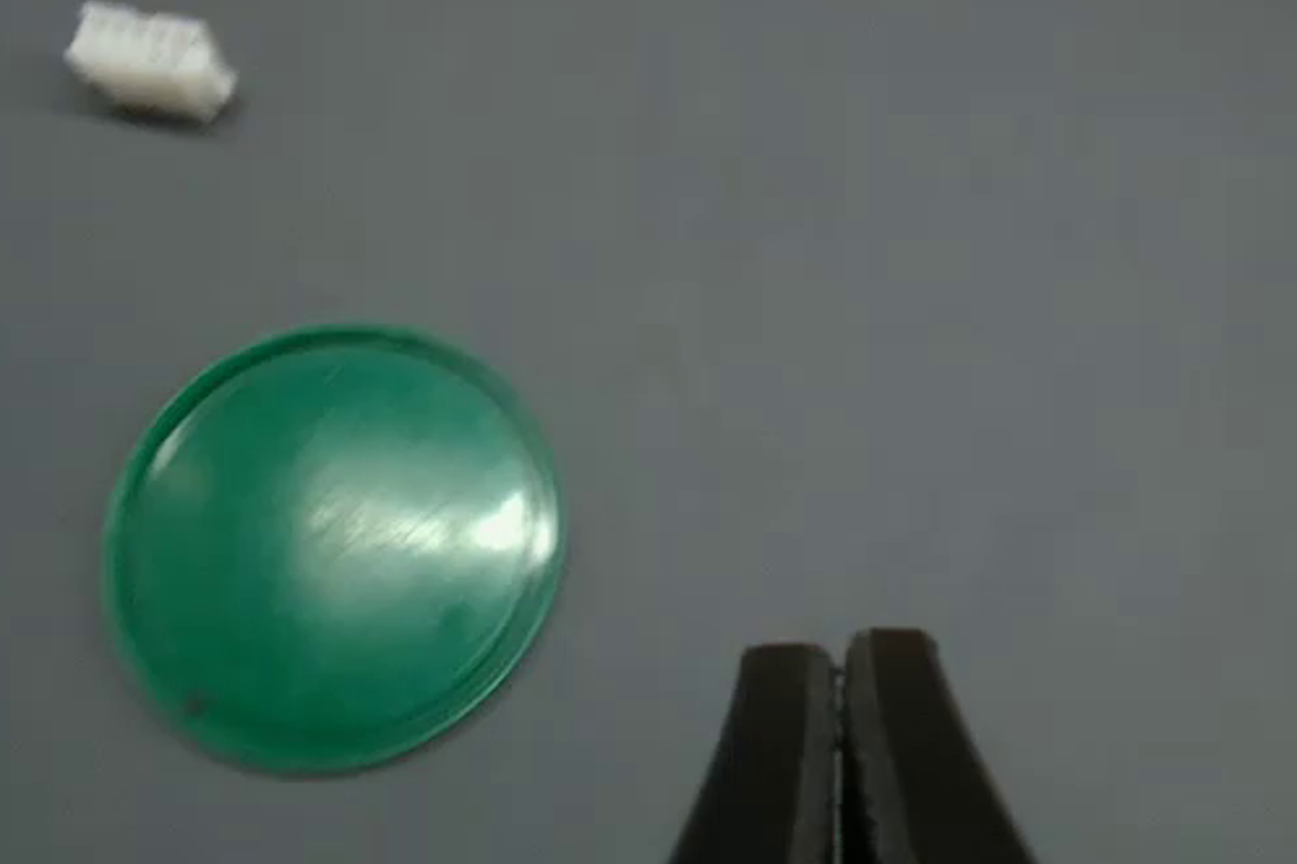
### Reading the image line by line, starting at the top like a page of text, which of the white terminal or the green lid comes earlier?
the white terminal

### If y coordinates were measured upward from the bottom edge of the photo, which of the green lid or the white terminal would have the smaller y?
the green lid

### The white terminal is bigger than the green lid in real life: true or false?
false

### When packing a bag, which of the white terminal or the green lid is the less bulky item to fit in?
the white terminal

